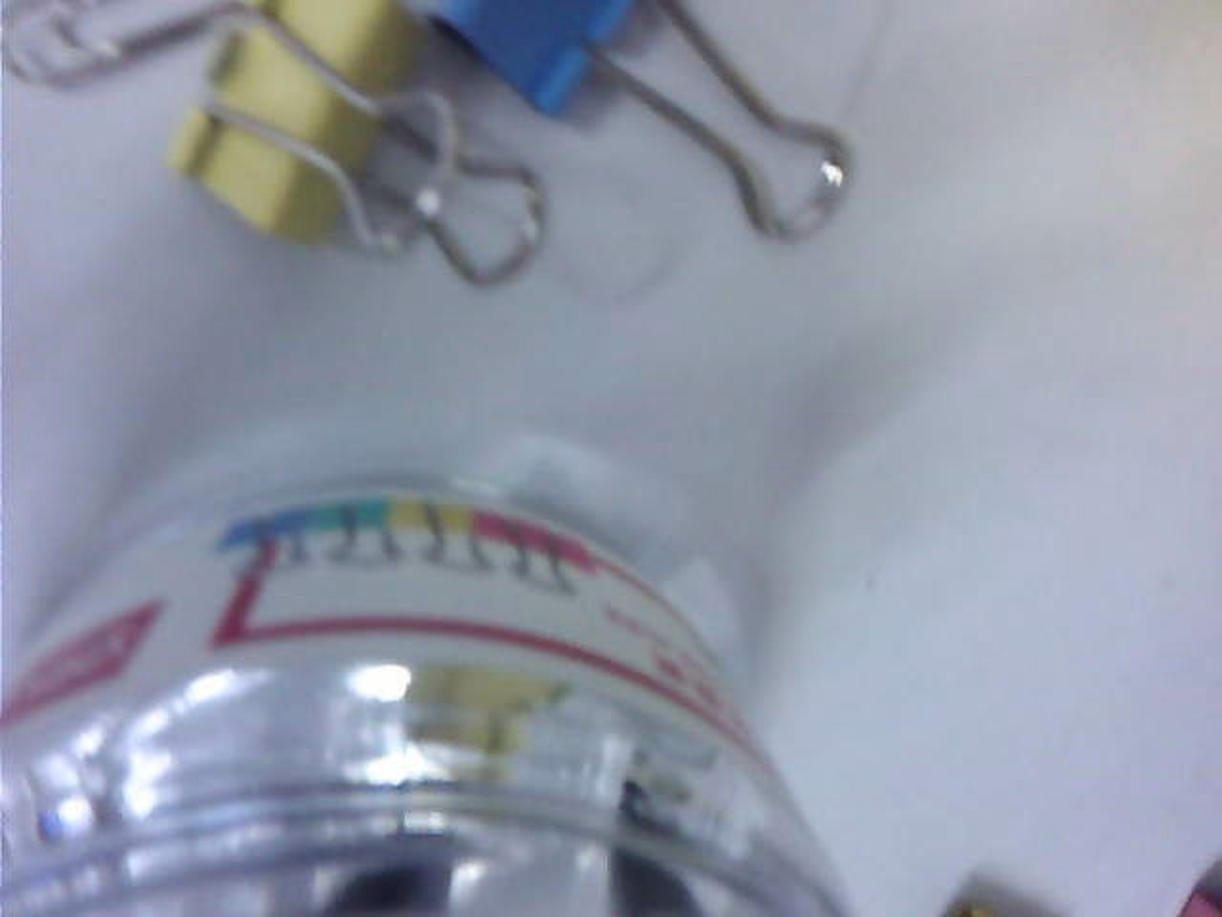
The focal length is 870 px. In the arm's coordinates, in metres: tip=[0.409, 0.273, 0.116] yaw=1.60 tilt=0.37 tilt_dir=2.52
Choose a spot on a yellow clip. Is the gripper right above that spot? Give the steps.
Yellow clip: at (367, 39)
Going straight down, the gripper lands at: (516, 670)
Gap right in the image ~ -0.015 m
Gap up in the image ~ 0.077 m
Image right, in the arm's axes = (cos(yaw), sin(yaw)) = (cos(1.60), sin(1.60)) = (-0.029, 1.000)
Image up, in the arm's axes = (-sin(yaw), cos(yaw)) = (-1.000, -0.029)
Move = gap right * image right + gap up * image up = -0.015 * (-0.029, 1.000) + 0.077 * (-1.000, -0.029) = (-0.077, -0.017) m
Goal = tip + move = (0.409, 0.273) + (-0.077, -0.017) = (0.332, 0.256) m
Distance to move = sqrt((-0.077)**2 + (-0.017)**2) = 0.079 m
Lined up (within 0.02 m)? 0.079 >= 0.02, so no
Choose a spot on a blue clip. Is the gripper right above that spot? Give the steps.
Blue clip: at (531, 39)
Going straight down, the gripper lands at: (516, 670)
Gap right in the image ~ 0.001 m
Gap up in the image ~ 0.079 m
Image right, in the arm's axes = (cos(yaw), sin(yaw)) = (cos(1.60), sin(1.60)) = (-0.029, 1.000)
Image up, in the arm's axes = (-sin(yaw), cos(yaw)) = (-1.000, -0.029)
Move = gap right * image right + gap up * image up = 0.001 * (-0.029, 1.000) + 0.079 * (-1.000, -0.029) = (-0.079, -0.001) m
Goal = tip + move = (0.409, 0.273) + (-0.079, -0.001) = (0.330, 0.272) m
Distance to move = sqrt((-0.079)**2 + (-0.001)**2) = 0.079 m
Lined up (within 0.02 m)? 0.079 >= 0.02, so no
